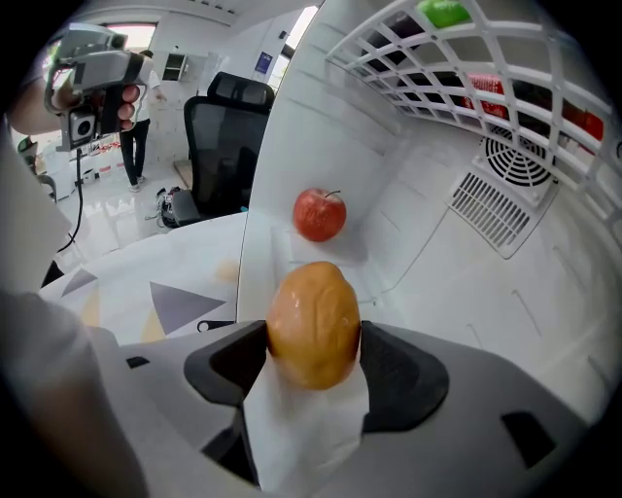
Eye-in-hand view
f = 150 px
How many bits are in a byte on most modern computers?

Eight bits

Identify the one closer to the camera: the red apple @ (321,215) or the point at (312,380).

The point at (312,380)

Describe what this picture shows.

A gripper holds an orange-brown, rounded object in front of an open white compartment with a red fruit and a white rack inside, while an office chair and a standing person are visible in the room behind.

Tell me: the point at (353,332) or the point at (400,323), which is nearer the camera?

The point at (353,332)

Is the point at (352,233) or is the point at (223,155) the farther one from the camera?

The point at (223,155)

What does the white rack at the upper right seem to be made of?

It seems to be made of white plastic.

